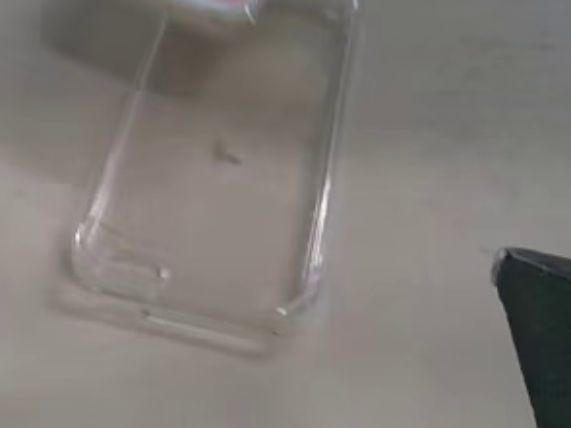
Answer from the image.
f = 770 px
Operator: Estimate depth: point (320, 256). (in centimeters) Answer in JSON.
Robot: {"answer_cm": 19}
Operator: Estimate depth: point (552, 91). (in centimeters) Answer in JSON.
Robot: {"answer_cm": 24}
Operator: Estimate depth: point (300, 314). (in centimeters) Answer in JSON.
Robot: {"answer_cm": 18}
